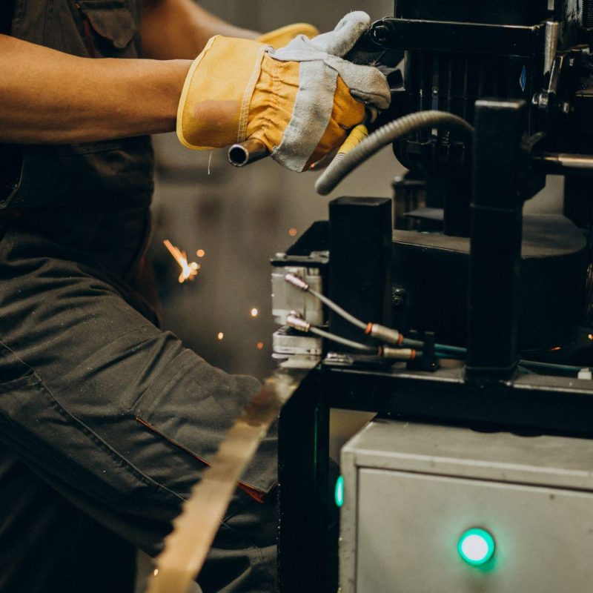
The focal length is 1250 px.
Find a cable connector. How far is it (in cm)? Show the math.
Position in the image: (397, 353)
Opposite edges: (379, 351), (415, 354)
Span in the image = sqrt((415 - 379)^2 + (354 - 351)^2) = 36 px
Physical span: about 4.0 cm
Distance from the camera = focal length * physical span / span in the image = 1250 * 4.0 / 36 = 138.9 cm
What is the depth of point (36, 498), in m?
1.73
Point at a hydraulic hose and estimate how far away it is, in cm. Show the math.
Position in the image: (388, 138)
Opposite edges: (315, 184), (451, 113)
Span in the image = sqrt((451 - 315)^2 + (184 - 113)^2) = 153 px
Physical span: about 15.7 cm
Distance from the camera = focal length * physical span / span in the image = 1250 * 15.7 / 153 = 128.3 cm
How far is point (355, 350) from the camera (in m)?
1.40
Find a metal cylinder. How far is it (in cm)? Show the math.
Position in the image: (247, 153)
Opposite edges: (228, 157), (266, 147)
Span in the image = sqrt((266 - 228)^2 + (157 - 147)^2) = 39 px
Physical span: about 4.3 cm
Distance from the camera = focal length * physical span / span in the image = 1250 * 4.3 / 39 = 137.8 cm
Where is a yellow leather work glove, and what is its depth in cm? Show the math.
Position in the image: (279, 95)
Opposite edges: (179, 110), (385, 78)
Span in the image = sqrt((385 - 179)^2 + (110 - 78)^2) = 208 px
Physical span: about 25.0 cm
Distance from the camera = focal length * physical span / span in the image = 1250 * 25.0 / 208 = 150.2 cm
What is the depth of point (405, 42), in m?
1.42
